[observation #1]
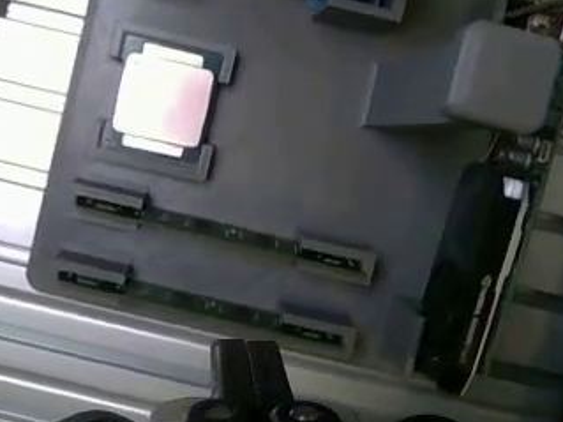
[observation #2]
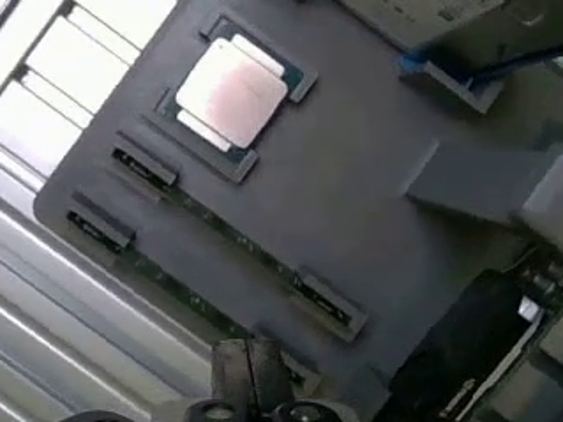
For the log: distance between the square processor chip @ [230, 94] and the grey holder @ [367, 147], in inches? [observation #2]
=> About 3 inches
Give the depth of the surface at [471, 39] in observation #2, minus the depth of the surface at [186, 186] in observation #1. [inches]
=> -2 inches
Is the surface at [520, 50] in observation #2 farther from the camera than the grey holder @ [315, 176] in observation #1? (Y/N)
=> N
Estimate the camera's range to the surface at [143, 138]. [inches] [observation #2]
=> About 13 inches
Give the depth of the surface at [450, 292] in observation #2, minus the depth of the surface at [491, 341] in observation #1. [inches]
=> 3 inches
